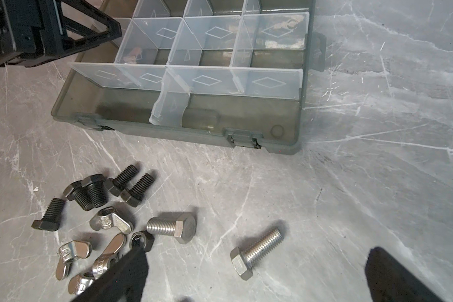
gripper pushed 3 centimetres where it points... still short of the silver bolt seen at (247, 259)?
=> yes
